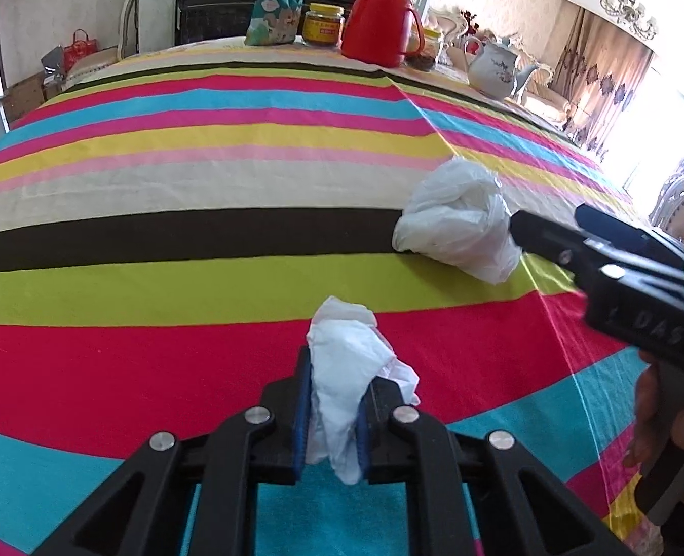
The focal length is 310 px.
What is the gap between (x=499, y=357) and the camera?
6.66 inches

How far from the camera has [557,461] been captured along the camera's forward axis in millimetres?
129

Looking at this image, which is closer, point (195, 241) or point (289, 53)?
point (195, 241)

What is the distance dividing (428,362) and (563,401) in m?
0.11

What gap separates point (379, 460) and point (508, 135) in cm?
55.1

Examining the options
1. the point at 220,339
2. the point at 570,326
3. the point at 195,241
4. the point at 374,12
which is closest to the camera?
the point at 220,339

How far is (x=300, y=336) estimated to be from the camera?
154mm

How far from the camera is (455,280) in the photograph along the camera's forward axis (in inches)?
7.90

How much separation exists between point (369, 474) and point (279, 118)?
32.1 centimetres

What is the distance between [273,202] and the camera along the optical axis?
210 mm

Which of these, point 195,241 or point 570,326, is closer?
point 195,241

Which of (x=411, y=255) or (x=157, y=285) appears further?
(x=411, y=255)

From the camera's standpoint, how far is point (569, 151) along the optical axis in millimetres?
549

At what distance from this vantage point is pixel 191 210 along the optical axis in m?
0.19

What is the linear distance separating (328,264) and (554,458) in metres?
0.19

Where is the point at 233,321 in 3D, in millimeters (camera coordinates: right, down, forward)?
(-55, 22, 151)

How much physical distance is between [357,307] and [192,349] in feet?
0.27

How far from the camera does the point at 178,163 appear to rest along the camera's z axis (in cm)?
21.9

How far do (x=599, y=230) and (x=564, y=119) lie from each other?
5.15 m

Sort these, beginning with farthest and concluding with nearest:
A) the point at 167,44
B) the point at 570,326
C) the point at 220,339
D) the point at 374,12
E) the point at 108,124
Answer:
the point at 167,44
the point at 374,12
the point at 108,124
the point at 570,326
the point at 220,339

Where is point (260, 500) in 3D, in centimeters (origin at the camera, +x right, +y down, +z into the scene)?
(-3.3, 9.1, 10.1)

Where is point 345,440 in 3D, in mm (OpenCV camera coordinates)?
(1, 51, 89)

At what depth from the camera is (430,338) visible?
0.554 feet
